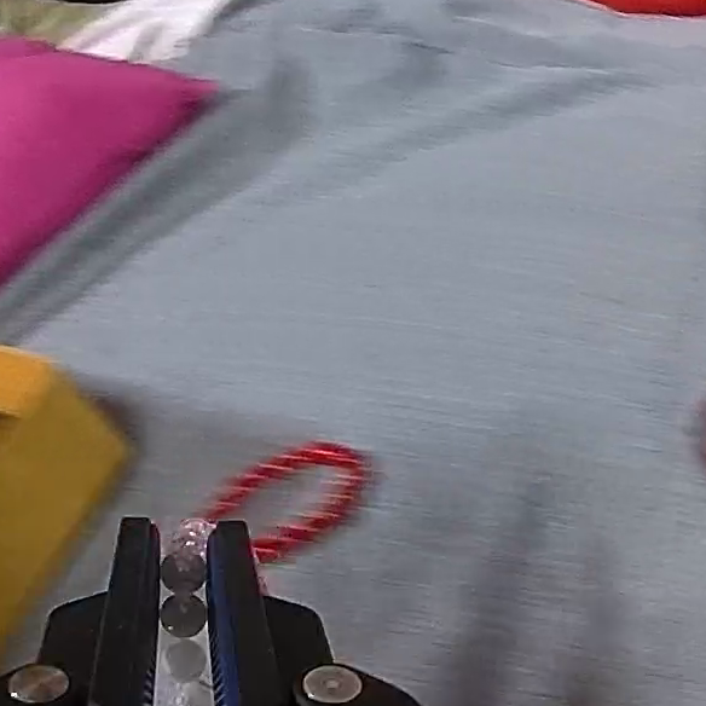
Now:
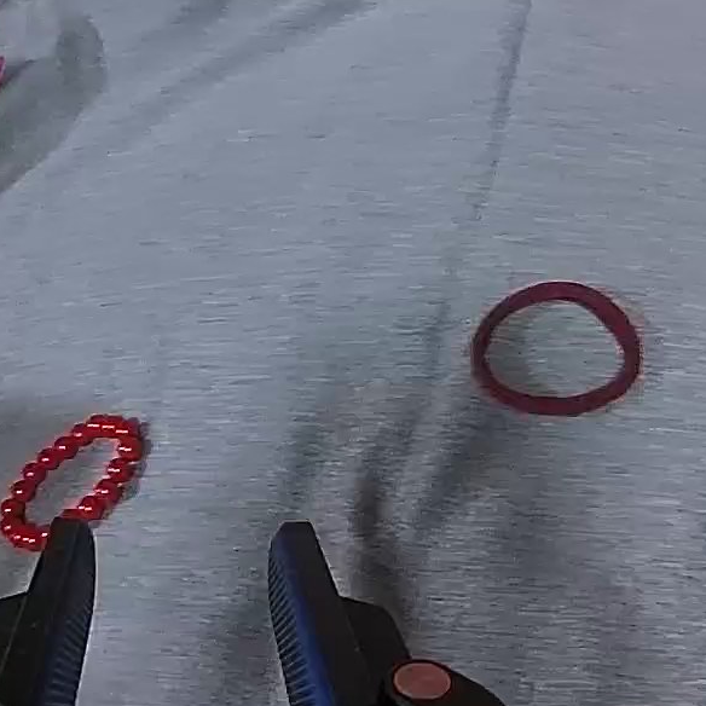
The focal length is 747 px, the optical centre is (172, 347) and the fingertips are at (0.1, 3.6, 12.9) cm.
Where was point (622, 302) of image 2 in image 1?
out of view
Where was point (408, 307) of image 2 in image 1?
[627, 383]
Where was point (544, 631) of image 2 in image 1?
out of view
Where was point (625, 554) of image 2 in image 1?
out of view
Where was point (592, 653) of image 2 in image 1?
out of view
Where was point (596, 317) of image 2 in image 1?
out of view
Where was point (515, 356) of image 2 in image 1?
out of view
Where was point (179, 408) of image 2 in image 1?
[404, 445]
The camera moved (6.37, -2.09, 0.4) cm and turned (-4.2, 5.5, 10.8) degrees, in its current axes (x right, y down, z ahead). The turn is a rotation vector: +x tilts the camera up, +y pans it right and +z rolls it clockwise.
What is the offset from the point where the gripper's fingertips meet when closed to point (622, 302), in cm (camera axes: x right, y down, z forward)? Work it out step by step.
Match in image 1: out of view, so can't triangulate
Estimated depth ≈ 20.9 cm
Right of the camera ≈ 14.5 cm
Down from the camera ≈ -1.5 cm
From the fingertips = (right, down, depth) - fingertips = (14.5, -1.5, 20.9) - (0.1, 3.6, 12.9) = (14.4, -5.1, 8.0) cm
If I closed now, would that point be between the fingertips? no
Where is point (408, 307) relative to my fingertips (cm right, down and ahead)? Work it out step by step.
Match in image 1: (627, 383)
Lens distortion: too large to triangulate
Estimated depth ≈ 25.4 cm
Right of the camera ≈ 8.3 cm
Down from the camera ≈ -1.4 cm
From the fingertips = (right, down, depth) - fingertips = (8.3, -1.4, 25.4) - (0.1, 3.6, 12.9) = (8.2, -5.0, 12.5) cm
If I closed now, would that point be between the fingertips? no
